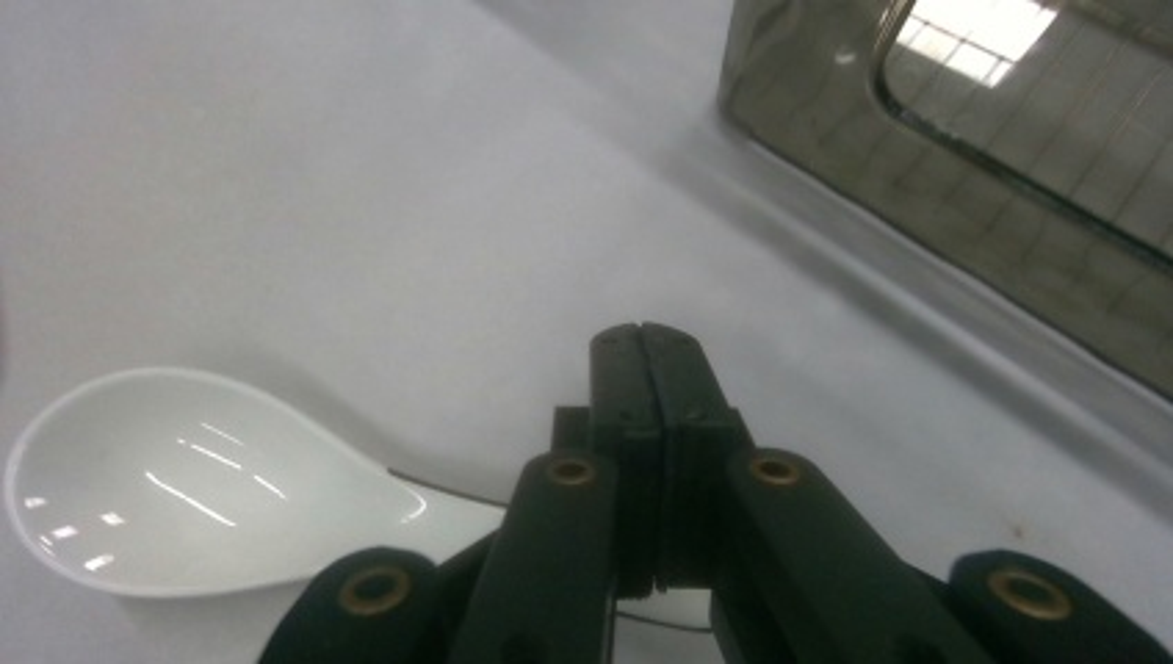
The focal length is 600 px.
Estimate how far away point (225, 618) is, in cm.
12.1
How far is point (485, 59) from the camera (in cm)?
16.3
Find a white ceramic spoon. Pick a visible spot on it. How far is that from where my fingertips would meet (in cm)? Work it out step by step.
Where the fingertips would meet: pixel (633, 367), depth ~ 11.2 cm
White ceramic spoon: pixel (183, 491), depth ~ 12.4 cm
Ahead = object depth - fingertip depth = 12.4 - 11.2 = 1.2 cm
Right of the fingertips ~ -9.2 cm
Down from the fingertips ~ 2.6 cm
Straight-line distance = sqrt(ahead**2 + right**2 + down**2) = sqrt(1.2**2 + (-9.2)**2 + 2.6**2) = 9.6 cm
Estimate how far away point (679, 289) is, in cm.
13.8
